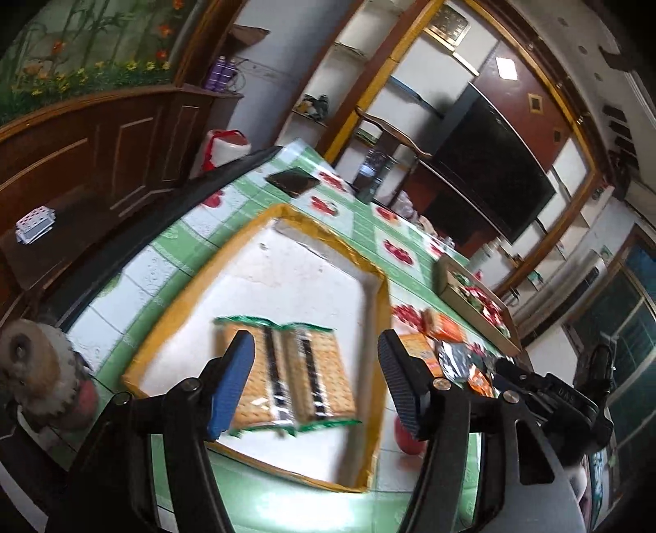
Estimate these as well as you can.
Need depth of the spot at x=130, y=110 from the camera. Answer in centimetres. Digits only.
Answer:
66.4
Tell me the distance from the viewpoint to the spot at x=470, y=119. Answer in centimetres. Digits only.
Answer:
119.3
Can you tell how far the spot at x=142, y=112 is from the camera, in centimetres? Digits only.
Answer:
74.9
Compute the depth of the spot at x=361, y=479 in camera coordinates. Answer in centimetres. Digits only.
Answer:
14.4
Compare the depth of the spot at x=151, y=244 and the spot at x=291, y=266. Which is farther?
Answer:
spot at x=291, y=266
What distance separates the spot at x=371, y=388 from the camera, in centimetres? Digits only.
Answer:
22.5
